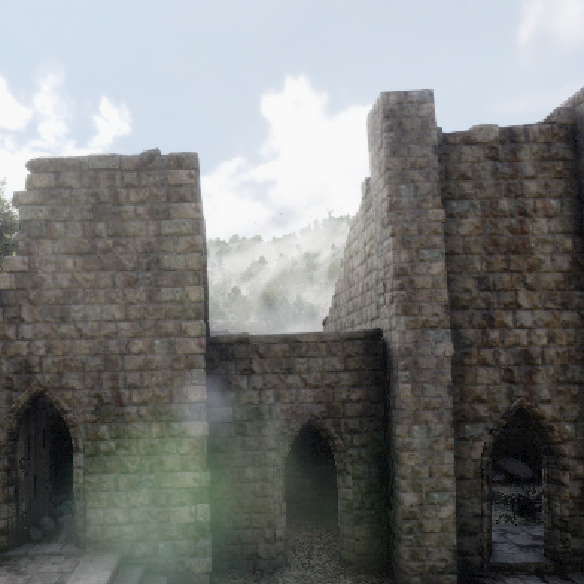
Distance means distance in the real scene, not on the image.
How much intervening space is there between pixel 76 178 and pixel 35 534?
911 cm

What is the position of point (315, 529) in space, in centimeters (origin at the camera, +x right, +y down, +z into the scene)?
(70, 742, 1424)

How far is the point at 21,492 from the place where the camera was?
10613mm

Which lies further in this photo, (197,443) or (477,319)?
(477,319)

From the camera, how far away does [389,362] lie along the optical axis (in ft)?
41.9

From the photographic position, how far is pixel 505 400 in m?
12.7

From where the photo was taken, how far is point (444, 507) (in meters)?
11.7

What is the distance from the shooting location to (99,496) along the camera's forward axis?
34.7ft

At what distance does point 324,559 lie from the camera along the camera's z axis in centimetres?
1272

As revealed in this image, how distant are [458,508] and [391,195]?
804 centimetres

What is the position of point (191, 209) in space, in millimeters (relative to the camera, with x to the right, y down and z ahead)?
(-2558, -2001, 11969)

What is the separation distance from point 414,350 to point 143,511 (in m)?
7.76

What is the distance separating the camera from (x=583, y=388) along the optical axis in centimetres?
1296

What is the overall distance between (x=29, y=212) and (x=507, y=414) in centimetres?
1296

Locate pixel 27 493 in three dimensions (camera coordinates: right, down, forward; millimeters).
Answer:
(-6741, 5140, 10844)

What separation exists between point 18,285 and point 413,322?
9796mm

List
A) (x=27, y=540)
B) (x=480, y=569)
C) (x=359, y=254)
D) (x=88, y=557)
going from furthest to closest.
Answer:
(x=359, y=254) → (x=480, y=569) → (x=27, y=540) → (x=88, y=557)

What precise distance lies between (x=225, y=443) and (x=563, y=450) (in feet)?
28.0

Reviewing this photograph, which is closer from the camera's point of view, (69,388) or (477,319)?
(69,388)

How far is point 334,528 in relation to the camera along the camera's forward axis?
14205 mm

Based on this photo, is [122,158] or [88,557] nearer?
[88,557]

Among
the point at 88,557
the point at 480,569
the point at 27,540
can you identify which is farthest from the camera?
the point at 480,569

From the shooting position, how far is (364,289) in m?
16.1
